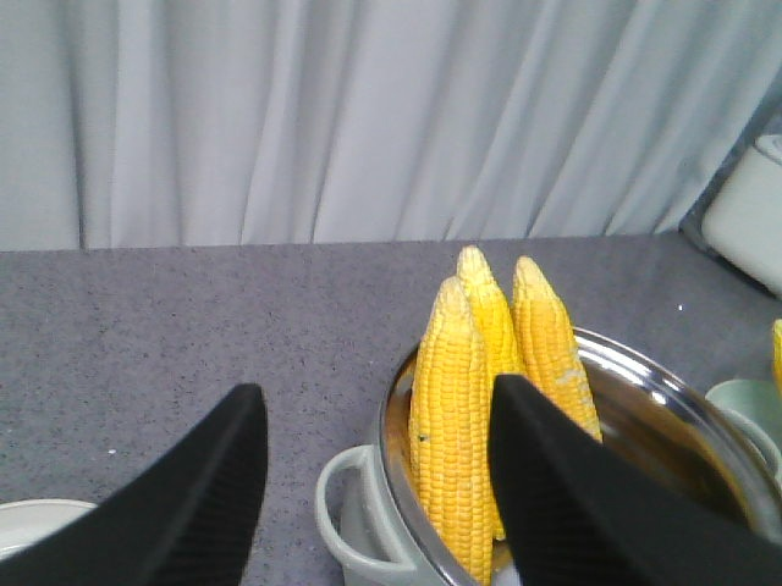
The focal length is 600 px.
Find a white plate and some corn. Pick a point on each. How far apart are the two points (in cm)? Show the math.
White plate: at (28, 521), depth ≈ 37.2 cm
Corn: at (541, 322), depth ≈ 40.4 cm
Gap across the image ≈ 34.3 cm
Depth gap = 40.4 − 37.2 = 3.2 cm
Total distance = √(gap across the image² + depth gap²) = √(34.3² + 3.2²) = 34.4 cm
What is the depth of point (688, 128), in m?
0.809
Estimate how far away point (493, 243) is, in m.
0.814
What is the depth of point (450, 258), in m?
0.762
